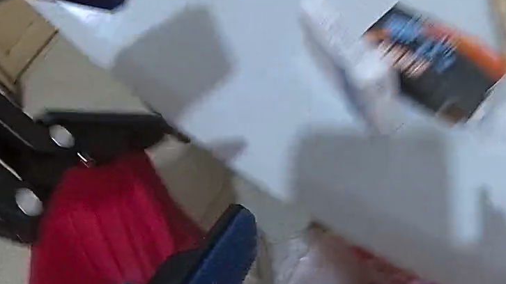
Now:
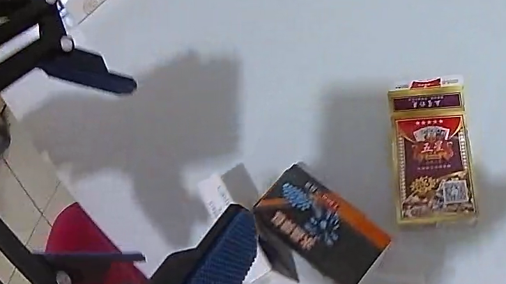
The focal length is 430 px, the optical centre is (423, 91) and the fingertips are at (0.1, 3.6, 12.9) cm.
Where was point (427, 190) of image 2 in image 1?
out of view
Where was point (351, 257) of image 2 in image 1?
[464, 86]
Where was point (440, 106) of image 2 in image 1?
out of view
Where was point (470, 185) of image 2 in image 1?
out of view
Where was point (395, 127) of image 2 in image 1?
out of view
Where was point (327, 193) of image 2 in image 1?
[438, 23]
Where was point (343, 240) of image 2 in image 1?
[456, 66]
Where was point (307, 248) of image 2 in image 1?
[417, 74]
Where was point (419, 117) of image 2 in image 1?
out of view
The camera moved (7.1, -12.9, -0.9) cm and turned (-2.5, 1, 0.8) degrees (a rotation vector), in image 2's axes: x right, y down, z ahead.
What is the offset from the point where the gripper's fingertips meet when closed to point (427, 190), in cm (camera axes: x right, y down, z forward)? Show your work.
Match in image 1: out of view, so can't triangulate
Depth by eye ≈ 30.2 cm
Right of the camera = (x − centre x) × depth ÷ focal length = (427 − 423) × 30.2 ÷ 430 = 0.3 cm
Down from the camera = (y − centre y) × depth ÷ focal length = (190 − 91) × 30.2 ÷ 430 = 7.0 cm
Offset = (right, down, depth) − fingertips = (0.3, 7.0, 30.2) − (0.1, 3.6, 12.9) = (0.2, 3.4, 17.3) cm
Would the fingertips close on that exact spot? no
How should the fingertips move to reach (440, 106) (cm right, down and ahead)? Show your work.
Match in image 1: out of view, so can't triangulate
Depth by eye ≈ 31.9 cm
Right of the camera = (x − centre x) × depth ÷ focal length = (440 − 423) × 31.9 ÷ 430 = 1.3 cm
Down from the camera = (y − centre y) × depth ÷ focal length = (106 − 91) × 31.9 ÷ 430 = 1.1 cm
Offset = (right, down, depth) − fingertips = (1.3, 1.1, 31.9) − (0.1, 3.6, 12.9) = (1.2, -2.5, 19.0) cm
Would the fingertips close on that exact spot? no
